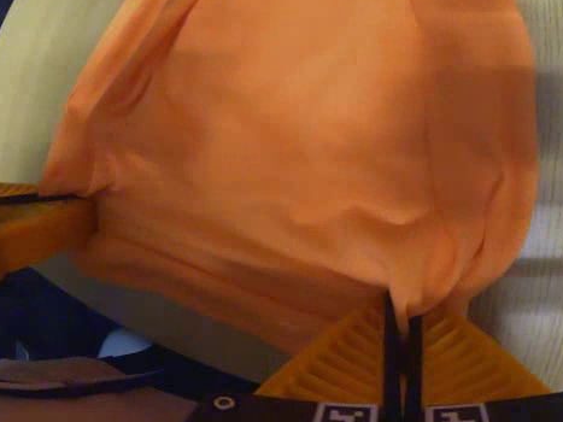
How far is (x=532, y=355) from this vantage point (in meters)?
0.129

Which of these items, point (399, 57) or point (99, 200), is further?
point (99, 200)

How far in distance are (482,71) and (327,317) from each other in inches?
5.29

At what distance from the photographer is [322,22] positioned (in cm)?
16.2

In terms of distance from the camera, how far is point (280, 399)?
0.084 m

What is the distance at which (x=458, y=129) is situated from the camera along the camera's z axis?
0.429 feet

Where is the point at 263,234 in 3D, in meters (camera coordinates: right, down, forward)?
(-0.008, 0.012, 0.170)

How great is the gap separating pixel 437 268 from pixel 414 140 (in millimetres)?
57

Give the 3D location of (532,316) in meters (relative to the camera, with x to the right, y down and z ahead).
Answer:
(0.096, 0.054, 0.129)

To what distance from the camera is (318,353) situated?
11.4cm

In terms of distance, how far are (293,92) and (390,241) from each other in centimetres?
8.5

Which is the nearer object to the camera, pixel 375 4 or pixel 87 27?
pixel 375 4

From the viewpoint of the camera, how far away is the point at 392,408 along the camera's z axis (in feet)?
0.271

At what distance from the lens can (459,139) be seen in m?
0.131

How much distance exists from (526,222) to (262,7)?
0.171 meters

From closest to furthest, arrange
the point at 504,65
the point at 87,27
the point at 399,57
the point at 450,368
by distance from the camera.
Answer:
the point at 450,368
the point at 504,65
the point at 399,57
the point at 87,27

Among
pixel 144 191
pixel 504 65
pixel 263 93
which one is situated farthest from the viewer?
pixel 144 191

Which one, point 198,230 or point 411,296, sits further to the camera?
point 198,230

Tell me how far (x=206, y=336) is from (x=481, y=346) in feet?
0.490

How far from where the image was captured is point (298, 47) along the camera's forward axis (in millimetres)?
167

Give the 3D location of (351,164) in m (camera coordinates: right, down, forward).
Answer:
(0.028, -0.021, 0.155)

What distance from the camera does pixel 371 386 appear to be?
95mm

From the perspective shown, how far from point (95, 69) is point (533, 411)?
264 mm
